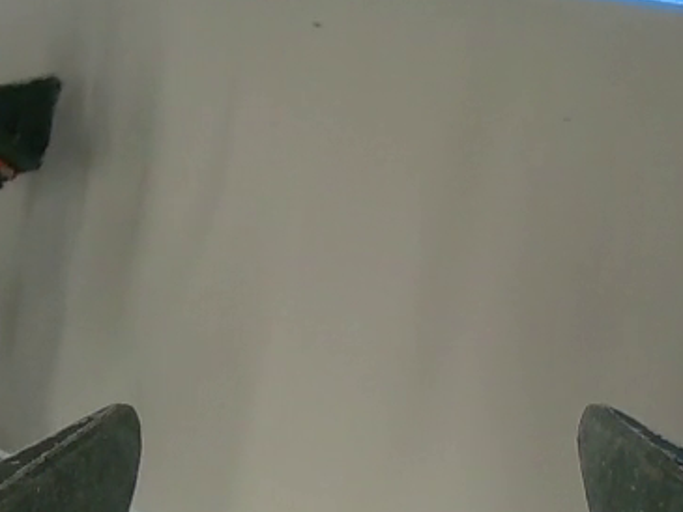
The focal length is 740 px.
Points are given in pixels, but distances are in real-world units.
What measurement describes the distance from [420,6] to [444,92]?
6.0 cm

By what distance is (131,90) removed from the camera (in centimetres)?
60.7

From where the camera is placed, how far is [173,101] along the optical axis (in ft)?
1.898

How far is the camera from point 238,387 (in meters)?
0.504

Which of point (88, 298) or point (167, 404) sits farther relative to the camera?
point (88, 298)

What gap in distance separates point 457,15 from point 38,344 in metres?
0.439

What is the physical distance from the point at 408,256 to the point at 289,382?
0.117 m

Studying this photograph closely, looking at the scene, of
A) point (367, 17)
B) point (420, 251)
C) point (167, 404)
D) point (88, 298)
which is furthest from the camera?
point (88, 298)

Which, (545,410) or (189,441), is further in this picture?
(189,441)

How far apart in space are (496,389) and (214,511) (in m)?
0.227

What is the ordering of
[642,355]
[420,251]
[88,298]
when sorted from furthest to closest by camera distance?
[88,298]
[420,251]
[642,355]

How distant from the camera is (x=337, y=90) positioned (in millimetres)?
490

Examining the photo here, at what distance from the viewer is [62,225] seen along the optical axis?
25.09 inches

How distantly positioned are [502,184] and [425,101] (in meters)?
0.075

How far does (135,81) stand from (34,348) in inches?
9.58

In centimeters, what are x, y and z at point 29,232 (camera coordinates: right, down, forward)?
(-27.6, -2.0, 66.4)

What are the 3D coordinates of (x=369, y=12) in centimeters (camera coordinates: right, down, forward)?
(1.8, -15.5, 48.4)

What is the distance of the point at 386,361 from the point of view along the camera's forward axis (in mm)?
441

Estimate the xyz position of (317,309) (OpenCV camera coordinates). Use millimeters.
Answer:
(-15, 35, 476)

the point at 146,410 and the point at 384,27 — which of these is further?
the point at 146,410

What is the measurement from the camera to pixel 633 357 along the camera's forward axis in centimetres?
36.1

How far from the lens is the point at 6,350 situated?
66.1 cm

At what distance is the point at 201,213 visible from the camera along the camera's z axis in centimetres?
54.5
